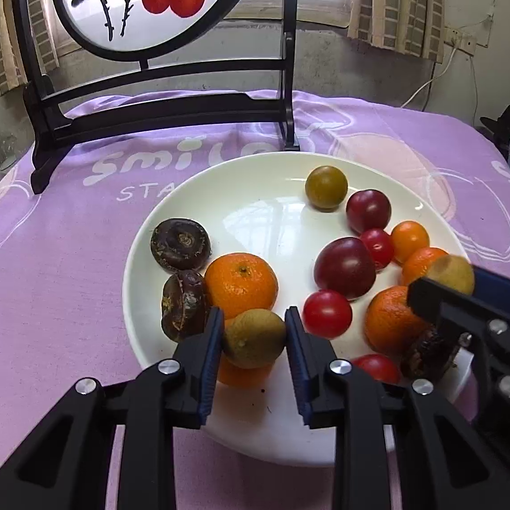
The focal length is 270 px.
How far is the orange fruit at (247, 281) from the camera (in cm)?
16.0
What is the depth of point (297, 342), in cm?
9.5
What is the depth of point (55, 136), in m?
0.306
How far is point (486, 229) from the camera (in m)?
0.227
